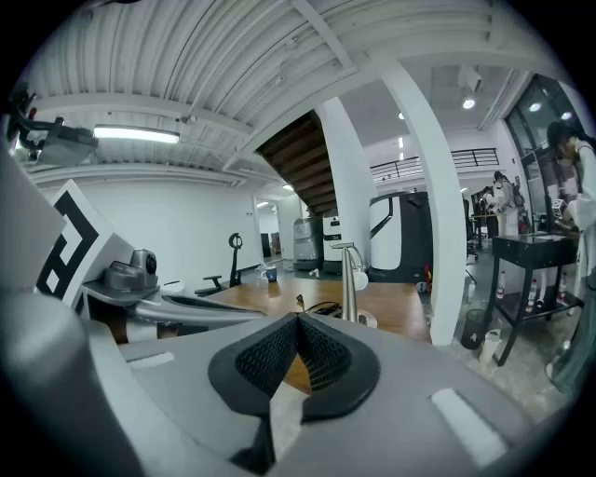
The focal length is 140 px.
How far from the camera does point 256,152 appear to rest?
6.986 ft

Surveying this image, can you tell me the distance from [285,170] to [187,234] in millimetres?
2186

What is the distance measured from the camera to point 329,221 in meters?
2.086

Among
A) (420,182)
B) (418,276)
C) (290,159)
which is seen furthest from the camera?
(420,182)

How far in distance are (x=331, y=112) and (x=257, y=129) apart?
1003 millimetres

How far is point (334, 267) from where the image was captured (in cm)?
206.3

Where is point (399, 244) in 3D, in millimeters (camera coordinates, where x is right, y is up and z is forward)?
(975, -40, 1183)

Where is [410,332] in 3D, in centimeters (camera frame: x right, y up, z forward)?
(28.6, -23.4, 26.5)

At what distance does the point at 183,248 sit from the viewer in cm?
216.0

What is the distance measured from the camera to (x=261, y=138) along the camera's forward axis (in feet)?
5.748

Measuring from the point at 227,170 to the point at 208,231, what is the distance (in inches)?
49.17

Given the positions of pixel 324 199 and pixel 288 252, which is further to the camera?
pixel 288 252

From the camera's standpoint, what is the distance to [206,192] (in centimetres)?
253.4

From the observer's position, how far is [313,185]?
104.30 inches

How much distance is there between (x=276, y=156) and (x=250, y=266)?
8.002 ft

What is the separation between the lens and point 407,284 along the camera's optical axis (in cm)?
52.2

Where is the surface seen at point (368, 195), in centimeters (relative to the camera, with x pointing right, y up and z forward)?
(125.3, 81.2, 231.3)

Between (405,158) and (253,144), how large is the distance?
17.245ft

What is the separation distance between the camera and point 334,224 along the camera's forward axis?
2018mm

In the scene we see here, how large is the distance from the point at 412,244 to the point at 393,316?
3.600ft

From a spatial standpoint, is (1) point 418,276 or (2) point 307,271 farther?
(2) point 307,271

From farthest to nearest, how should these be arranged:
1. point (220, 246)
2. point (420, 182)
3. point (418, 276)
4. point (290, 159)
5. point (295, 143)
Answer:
point (420, 182), point (220, 246), point (290, 159), point (295, 143), point (418, 276)
